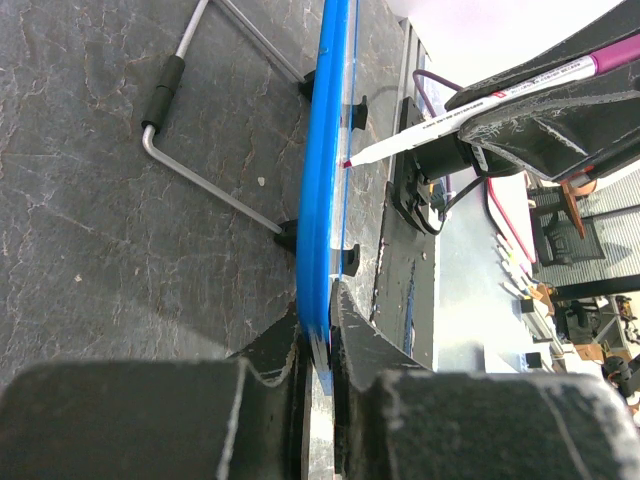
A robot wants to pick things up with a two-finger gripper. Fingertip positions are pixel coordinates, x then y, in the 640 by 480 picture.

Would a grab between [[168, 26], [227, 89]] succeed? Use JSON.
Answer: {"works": false, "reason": "misses"}

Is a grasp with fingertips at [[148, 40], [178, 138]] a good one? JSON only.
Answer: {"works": false, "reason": "slips"}

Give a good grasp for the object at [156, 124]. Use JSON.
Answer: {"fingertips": [[132, 81], [184, 118]]}

